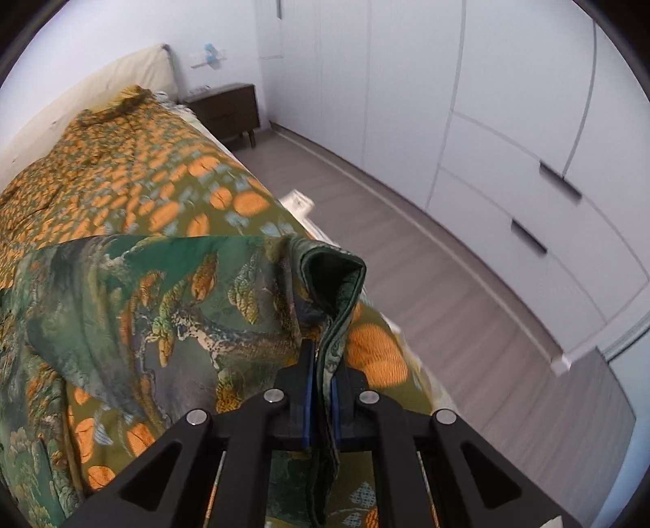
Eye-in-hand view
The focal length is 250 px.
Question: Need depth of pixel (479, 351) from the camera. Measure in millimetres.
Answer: 633 millimetres

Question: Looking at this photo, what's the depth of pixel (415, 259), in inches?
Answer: 33.4 inches

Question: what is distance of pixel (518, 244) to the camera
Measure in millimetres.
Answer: 580 millimetres

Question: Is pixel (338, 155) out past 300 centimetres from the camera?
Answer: no

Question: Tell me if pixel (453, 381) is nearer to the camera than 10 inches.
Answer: no

